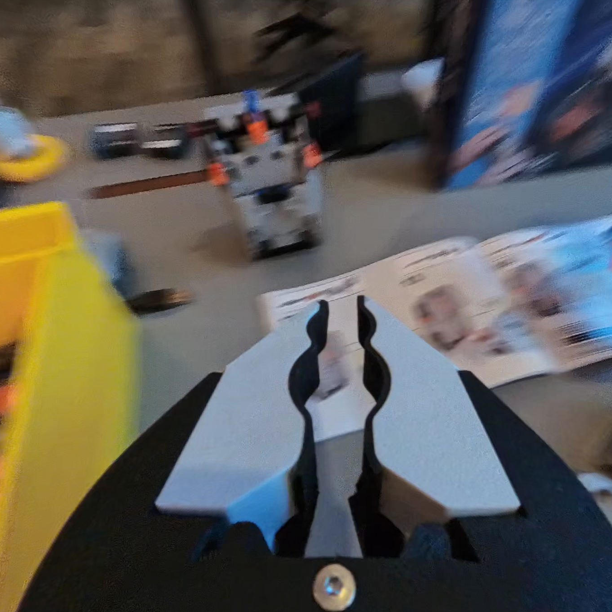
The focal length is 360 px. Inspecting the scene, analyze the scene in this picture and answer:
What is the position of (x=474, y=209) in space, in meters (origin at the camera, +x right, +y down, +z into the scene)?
(0.157, -0.088, 0.326)

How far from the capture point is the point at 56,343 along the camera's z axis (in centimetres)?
18.1

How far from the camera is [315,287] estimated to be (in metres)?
0.291

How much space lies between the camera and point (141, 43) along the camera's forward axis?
8.596ft

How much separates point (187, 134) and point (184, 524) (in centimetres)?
45.3

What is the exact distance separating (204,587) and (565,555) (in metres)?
0.054

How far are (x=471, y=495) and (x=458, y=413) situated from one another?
20mm

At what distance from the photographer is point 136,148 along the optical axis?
44.1 centimetres

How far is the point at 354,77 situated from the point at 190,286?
29.6cm

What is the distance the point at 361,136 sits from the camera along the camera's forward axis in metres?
0.417

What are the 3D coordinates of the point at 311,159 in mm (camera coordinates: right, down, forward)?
(6, -98, 257)

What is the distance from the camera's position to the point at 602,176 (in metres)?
0.334

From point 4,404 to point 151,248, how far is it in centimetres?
15.7

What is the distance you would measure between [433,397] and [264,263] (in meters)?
0.248

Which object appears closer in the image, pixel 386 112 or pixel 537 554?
pixel 537 554

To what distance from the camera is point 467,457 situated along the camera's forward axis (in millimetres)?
67

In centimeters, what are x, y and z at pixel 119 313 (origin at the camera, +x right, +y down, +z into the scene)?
(-12.6, 0.7, 26.8)

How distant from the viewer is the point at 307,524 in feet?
0.634

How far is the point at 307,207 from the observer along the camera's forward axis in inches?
10.63
